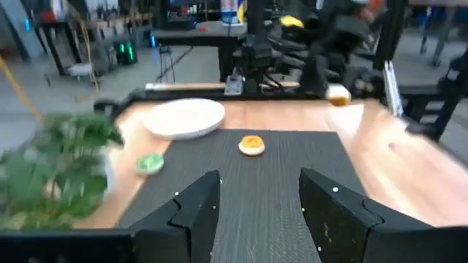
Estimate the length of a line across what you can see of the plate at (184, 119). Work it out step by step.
Real span ≈ 18.9 cm
Edge pixels: (144, 122), (224, 116)
Span in pixels = sqrt((224 - 144)^2 + (122 - 116)^2) = 80 px
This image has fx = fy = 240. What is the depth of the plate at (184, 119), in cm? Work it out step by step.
Distance = focal length * real span / span in pixels = 240 * 18.9 / 80 = 56.7 cm
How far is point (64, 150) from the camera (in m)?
0.303
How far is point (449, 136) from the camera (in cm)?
218.6
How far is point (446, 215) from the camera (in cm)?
31.9
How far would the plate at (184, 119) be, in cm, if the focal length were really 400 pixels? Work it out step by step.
Distance = focal length * real span / span in pixels = 400 * 18.9 / 80 = 94.5 cm
